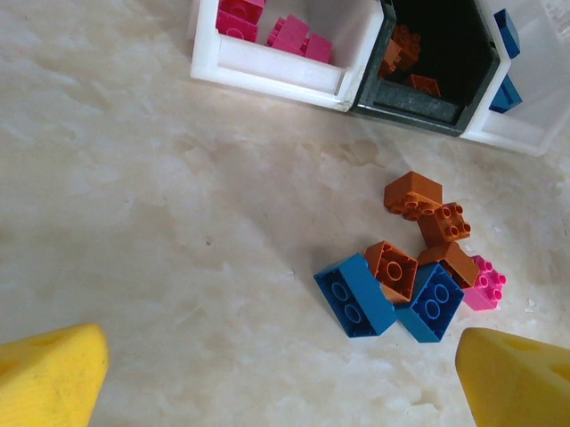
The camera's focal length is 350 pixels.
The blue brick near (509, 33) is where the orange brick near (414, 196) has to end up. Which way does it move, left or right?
Right.
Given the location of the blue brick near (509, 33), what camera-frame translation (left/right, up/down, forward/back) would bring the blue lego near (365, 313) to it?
Right by 18.2 centimetres, then up by 24.3 centimetres, then forward by 14.3 centimetres.
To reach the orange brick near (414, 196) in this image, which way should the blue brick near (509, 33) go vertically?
Down.
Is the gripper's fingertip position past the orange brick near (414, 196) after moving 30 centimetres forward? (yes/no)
Yes.
